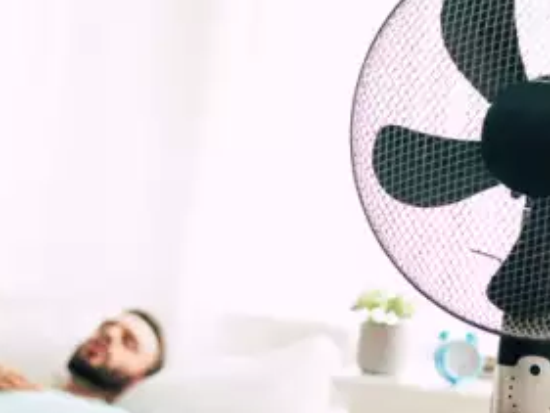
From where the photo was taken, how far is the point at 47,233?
3.05 m

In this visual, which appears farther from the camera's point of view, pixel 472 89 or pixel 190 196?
pixel 190 196

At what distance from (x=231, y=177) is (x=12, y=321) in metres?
0.59

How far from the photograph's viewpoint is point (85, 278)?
3035 millimetres

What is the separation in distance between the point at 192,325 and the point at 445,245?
1.60m

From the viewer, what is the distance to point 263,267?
291cm

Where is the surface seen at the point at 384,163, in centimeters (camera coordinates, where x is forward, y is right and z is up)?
(139, 12, 5)

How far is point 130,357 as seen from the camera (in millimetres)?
2594

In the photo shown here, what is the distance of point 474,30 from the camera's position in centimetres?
133

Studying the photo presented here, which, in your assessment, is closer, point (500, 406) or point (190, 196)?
point (500, 406)

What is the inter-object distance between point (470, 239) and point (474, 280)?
44 millimetres

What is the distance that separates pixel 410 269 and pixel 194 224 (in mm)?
1559

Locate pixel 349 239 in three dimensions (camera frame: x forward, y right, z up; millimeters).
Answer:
(2834, 167, -75)

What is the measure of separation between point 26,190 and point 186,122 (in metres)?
0.45

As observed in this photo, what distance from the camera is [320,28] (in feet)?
9.44

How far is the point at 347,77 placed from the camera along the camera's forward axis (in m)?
2.85

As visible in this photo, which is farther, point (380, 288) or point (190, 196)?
point (190, 196)

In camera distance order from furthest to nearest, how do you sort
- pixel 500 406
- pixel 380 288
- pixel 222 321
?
pixel 222 321, pixel 380 288, pixel 500 406

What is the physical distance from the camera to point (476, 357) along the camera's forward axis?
7.13ft

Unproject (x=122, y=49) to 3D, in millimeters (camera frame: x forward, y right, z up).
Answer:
(3028, -363, 372)

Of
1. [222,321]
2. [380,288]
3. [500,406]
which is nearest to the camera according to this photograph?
[500,406]

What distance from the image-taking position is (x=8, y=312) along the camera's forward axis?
2.98 meters

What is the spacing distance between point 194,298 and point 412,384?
0.89 metres
